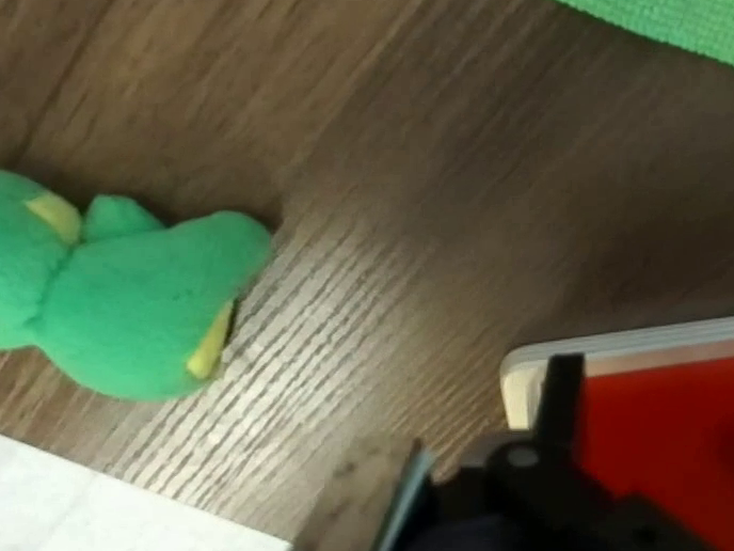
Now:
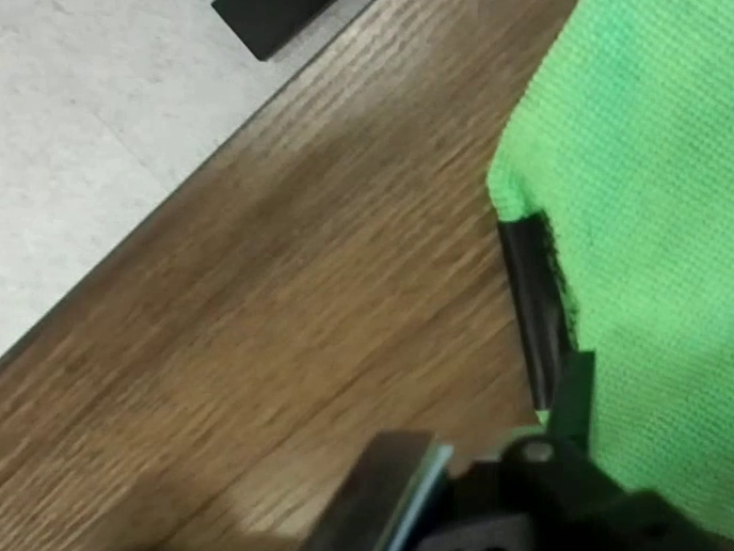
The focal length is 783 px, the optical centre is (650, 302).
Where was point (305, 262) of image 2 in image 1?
out of view
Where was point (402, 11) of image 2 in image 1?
out of view
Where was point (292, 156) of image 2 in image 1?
out of view
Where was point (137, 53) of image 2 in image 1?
out of view
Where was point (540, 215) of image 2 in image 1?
out of view
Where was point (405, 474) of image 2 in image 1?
on the gripper
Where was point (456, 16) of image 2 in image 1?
out of view
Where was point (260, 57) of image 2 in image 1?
out of view
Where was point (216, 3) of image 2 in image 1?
out of view
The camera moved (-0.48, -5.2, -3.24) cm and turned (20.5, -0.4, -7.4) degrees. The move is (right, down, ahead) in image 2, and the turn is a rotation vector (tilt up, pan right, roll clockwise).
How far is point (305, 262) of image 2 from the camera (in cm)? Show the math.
Match in image 1: out of view, so can't triangulate
Depth by eye ≈ 19.0 cm
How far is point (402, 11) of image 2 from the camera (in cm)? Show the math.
Match in image 1: out of view, so can't triangulate
Depth by eye ≈ 17.6 cm
